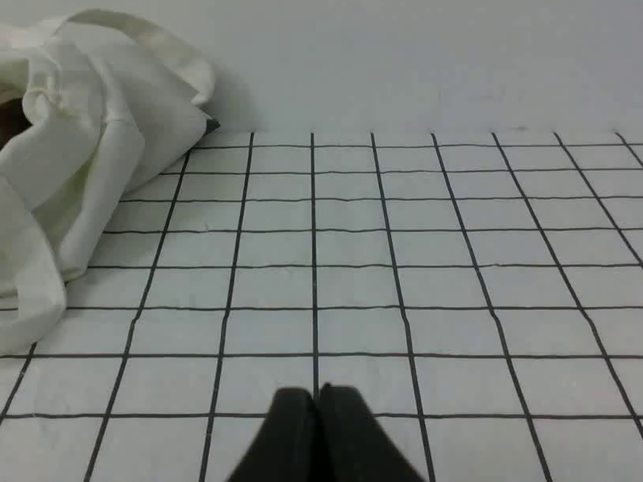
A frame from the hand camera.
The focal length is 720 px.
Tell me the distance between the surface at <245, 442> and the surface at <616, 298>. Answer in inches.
~8.7 inches.
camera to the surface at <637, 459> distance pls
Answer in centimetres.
~31.0 centimetres.
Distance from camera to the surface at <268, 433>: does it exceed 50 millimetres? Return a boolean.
True
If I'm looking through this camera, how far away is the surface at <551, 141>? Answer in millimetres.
~566 millimetres.
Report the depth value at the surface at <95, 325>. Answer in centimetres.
~38.4 centimetres.
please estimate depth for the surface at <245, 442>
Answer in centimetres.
~31.9 centimetres.
